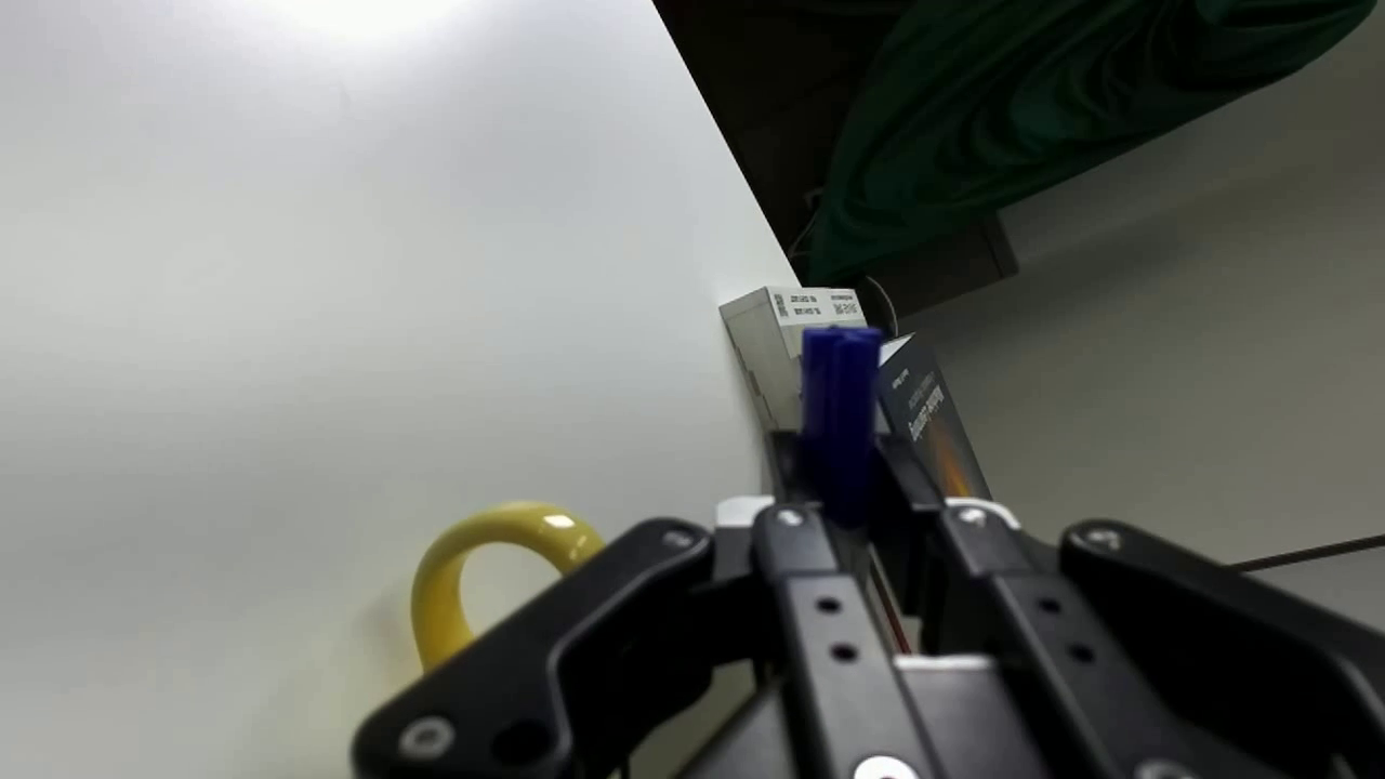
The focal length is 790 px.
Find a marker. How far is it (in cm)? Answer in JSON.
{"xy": [839, 399], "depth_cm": 14.8}
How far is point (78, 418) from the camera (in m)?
0.169
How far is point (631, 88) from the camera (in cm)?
49.0
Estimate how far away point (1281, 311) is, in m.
2.133
